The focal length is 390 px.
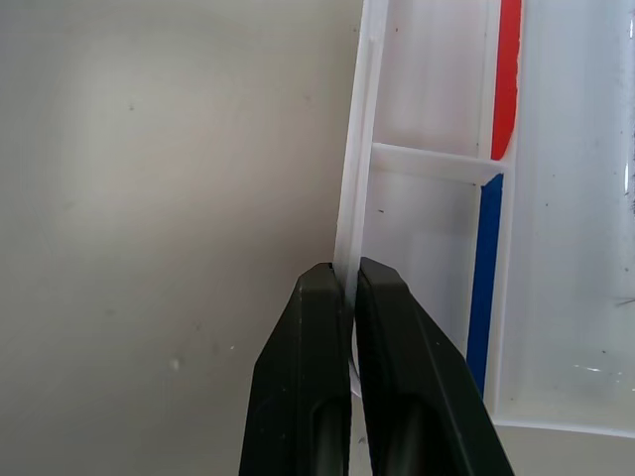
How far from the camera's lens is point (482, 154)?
4.47 inches

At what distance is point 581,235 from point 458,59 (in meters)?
0.06

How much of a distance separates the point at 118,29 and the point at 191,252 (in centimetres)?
7.2

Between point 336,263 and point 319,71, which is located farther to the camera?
point 319,71

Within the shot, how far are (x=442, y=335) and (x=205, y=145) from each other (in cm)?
8.3

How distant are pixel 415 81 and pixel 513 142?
1.34 inches

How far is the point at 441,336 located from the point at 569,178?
0.266 feet

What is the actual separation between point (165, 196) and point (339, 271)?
0.06 meters

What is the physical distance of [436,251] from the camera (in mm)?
112

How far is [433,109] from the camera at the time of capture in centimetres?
11.5

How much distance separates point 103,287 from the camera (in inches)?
4.25

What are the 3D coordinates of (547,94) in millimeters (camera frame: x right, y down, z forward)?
(72, -44, 118)

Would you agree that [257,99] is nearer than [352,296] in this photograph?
No

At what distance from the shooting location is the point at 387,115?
0.11 m

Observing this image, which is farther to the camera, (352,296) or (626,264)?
(626,264)

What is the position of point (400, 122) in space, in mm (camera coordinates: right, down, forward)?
(26, -34, 114)

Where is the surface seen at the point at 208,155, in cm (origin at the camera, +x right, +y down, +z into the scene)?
(-3.0, -2.4, 11.4)

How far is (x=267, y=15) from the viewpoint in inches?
4.73

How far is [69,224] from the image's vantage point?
0.360 ft

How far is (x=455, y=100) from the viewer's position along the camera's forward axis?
0.12 m

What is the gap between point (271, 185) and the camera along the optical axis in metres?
0.11
